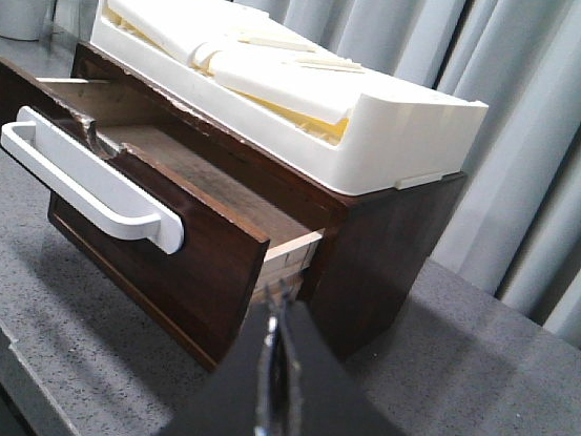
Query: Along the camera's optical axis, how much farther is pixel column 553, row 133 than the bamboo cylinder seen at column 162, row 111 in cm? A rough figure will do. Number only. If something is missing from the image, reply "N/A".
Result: N/A
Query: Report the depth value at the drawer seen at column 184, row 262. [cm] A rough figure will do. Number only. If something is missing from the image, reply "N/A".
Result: 35
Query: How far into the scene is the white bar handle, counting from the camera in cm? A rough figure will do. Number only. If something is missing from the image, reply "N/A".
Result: 38
